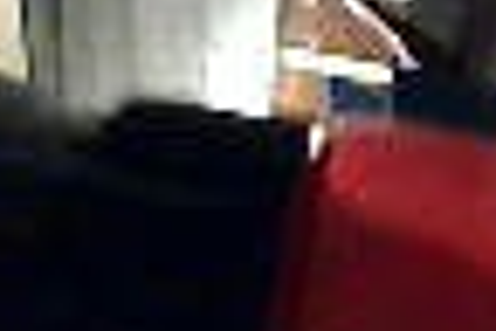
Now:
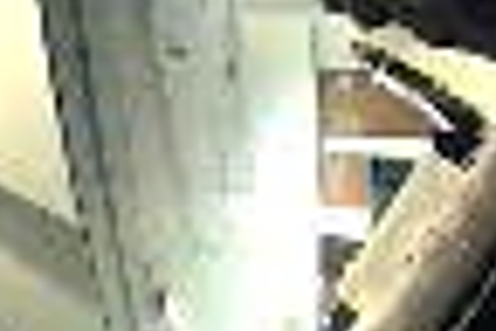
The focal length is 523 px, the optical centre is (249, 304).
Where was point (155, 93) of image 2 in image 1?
out of view
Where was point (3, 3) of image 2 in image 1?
out of view
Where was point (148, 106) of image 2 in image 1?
out of view
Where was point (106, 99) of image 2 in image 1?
out of view
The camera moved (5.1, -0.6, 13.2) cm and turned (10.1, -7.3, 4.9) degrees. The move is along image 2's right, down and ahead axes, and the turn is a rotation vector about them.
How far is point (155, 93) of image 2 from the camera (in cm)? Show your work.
Same point in image 1: out of view, so can't triangulate
Estimated depth ≈ 414.0 cm
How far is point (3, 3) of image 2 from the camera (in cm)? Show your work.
Same point in image 1: out of view, so can't triangulate
Estimated depth ≈ 276.3 cm
